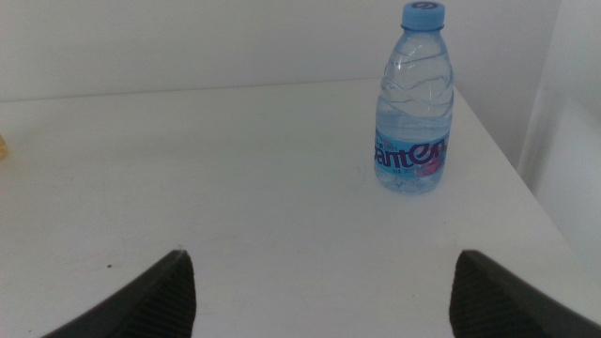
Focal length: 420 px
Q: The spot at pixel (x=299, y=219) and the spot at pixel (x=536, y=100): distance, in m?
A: 0.488 m
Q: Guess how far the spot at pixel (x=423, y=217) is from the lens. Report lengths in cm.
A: 37.9 cm
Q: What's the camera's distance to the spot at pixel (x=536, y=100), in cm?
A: 66.2 cm
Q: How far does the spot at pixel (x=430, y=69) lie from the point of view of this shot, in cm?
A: 34.8 cm
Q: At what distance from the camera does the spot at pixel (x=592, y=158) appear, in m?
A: 0.537 m
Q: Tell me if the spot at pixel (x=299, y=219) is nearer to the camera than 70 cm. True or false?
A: true
